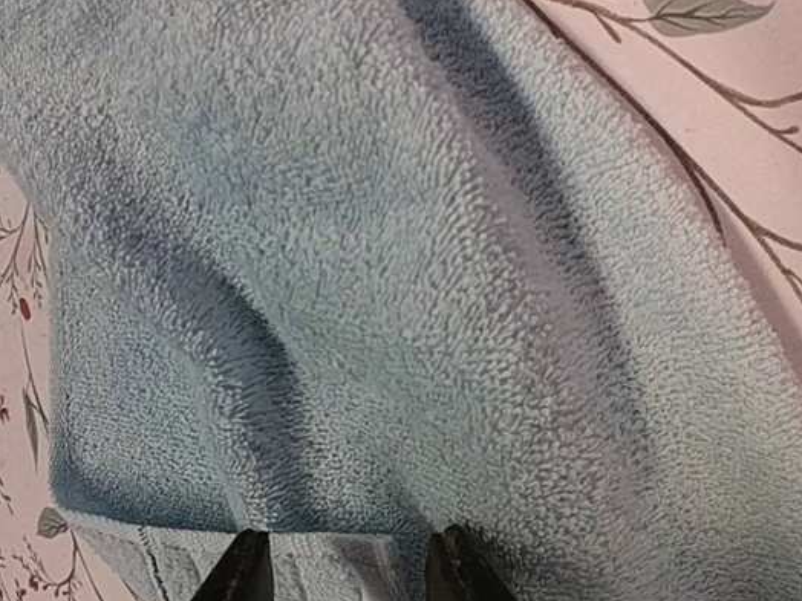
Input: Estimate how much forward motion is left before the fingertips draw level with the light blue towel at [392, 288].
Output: 1.7 centimetres
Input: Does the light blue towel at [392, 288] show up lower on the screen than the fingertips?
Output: no
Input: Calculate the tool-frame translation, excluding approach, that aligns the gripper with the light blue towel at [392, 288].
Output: right 0.7 centimetres and up 4.9 centimetres
